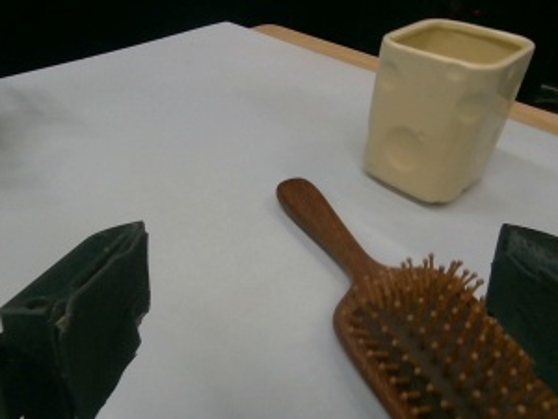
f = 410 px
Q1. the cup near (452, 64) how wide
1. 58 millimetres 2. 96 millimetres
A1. 2

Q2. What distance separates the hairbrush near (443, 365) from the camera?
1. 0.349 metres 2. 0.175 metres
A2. 2

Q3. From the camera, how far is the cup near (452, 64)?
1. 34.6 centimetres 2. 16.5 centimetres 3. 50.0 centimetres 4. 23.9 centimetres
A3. 4

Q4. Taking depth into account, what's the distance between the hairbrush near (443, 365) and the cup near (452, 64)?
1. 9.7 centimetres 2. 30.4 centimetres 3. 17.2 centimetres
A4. 3

